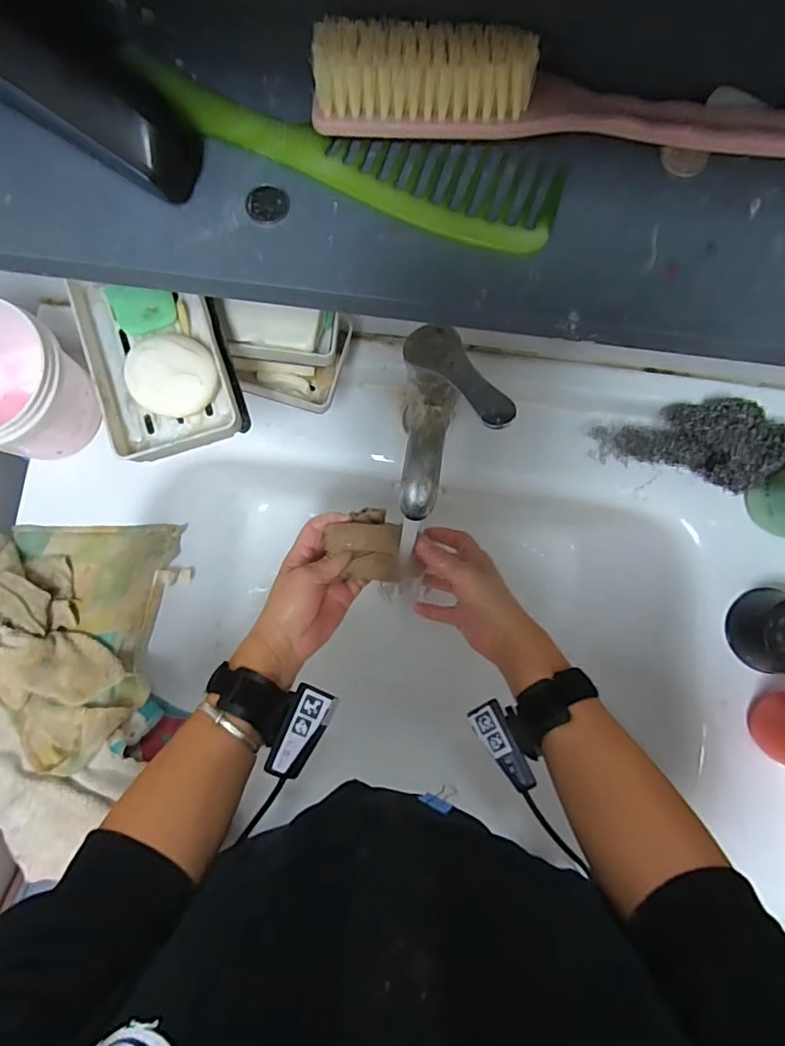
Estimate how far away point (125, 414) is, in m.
0.32
